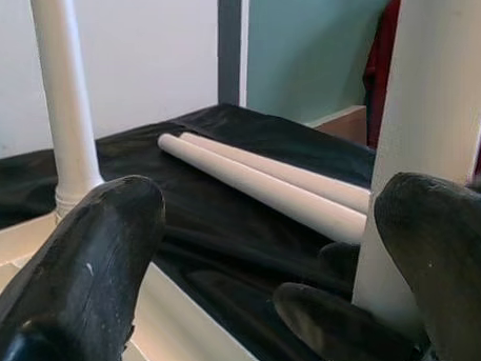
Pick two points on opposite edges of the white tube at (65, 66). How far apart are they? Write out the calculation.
True span ≈ 3.0 cm
Edge pixels: (42, 69), (82, 64)
Span in the image = √((82 − 42)² + (69 − 64)²) = 40 px
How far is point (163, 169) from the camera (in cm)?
58.1
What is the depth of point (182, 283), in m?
0.361
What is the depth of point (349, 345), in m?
0.152
